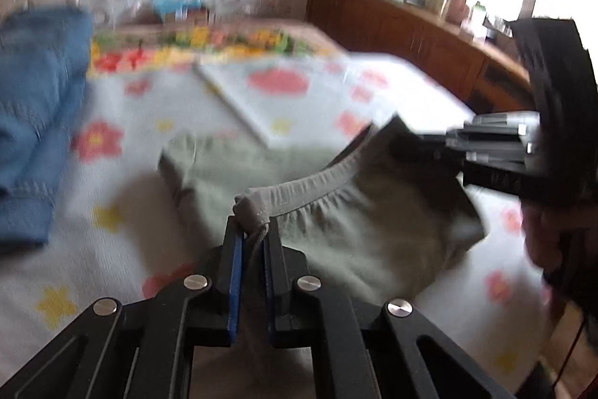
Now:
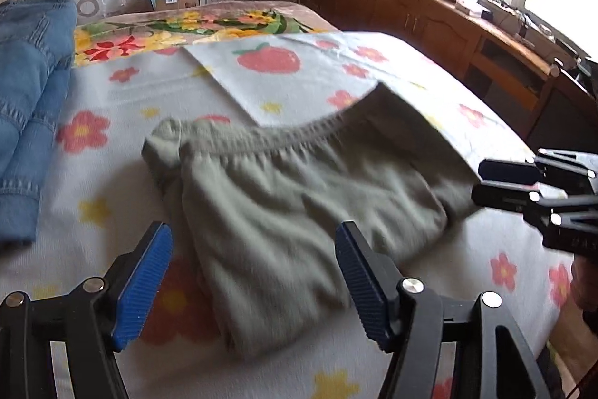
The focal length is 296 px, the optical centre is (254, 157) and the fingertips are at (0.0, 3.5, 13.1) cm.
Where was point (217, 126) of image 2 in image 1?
[230, 143]
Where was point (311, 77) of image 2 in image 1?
[319, 99]
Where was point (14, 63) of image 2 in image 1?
[35, 68]
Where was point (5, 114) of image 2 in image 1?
[25, 117]
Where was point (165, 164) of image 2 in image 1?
[181, 177]
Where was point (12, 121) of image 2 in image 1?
[31, 125]
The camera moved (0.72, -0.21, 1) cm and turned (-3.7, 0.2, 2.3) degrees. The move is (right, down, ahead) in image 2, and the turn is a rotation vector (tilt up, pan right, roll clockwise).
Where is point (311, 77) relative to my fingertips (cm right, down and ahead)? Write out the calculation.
Match in image 1: (319, 99)
Lens distortion: small
Without the rotation = (319, 99) rotated by (3.7, -0.2, -2.3) degrees = (316, 76)
Parallax in x = 316 - 311 = 5 px, too small to triangulate
Depth by eye ~ 30.3 cm
Right of the camera ~ 6.1 cm
Down from the camera ~ -8.5 cm
Offset = (right, down, depth) - fingertips = (6.1, -8.5, 30.3) - (0.0, 3.5, 13.1) = (6.1, -12.0, 17.2) cm
Between the fingers? no
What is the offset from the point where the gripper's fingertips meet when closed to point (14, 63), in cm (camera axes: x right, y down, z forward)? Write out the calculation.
Match in image 1: (35, 68)
Lens distortion: too large to triangulate
Depth by eye ~ 15.4 cm
Right of the camera ~ -17.5 cm
Down from the camera ~ -6.9 cm
Offset = (right, down, depth) - fingertips = (-17.5, -6.9, 15.4) - (0.0, 3.5, 13.1) = (-17.5, -10.4, 2.3) cm
Between the fingers? no
